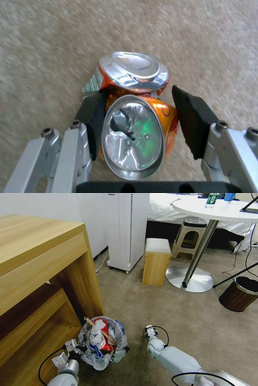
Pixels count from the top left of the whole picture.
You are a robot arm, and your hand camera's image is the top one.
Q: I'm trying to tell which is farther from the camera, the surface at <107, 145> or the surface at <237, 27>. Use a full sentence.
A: Looking at the surface at <107, 145> and the surface at <237, 27>, the one further back is the surface at <237, 27>.
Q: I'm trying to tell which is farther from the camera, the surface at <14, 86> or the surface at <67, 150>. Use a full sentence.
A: Looking at the surface at <14, 86> and the surface at <67, 150>, the one further back is the surface at <14, 86>.
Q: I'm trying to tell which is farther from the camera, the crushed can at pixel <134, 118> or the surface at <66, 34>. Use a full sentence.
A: Looking at the crushed can at pixel <134, 118> and the surface at <66, 34>, the one further back is the surface at <66, 34>.
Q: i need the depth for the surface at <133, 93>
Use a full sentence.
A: From the lens, the surface at <133, 93> is about 0.12 meters away.
